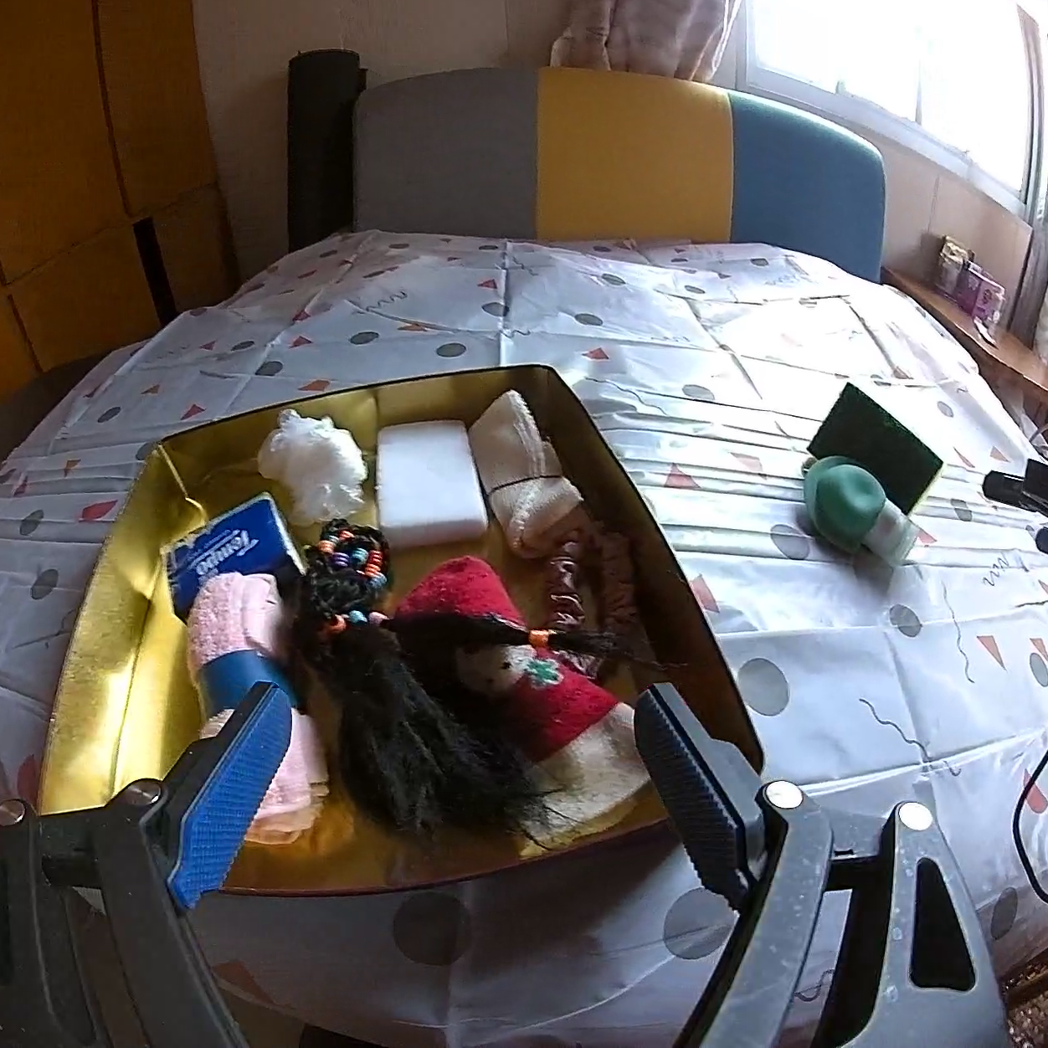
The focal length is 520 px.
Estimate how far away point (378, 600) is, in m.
0.26
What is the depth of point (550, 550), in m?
0.26
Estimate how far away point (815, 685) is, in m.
0.21
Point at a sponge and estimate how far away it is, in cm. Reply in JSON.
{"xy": [428, 494], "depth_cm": 27.8}
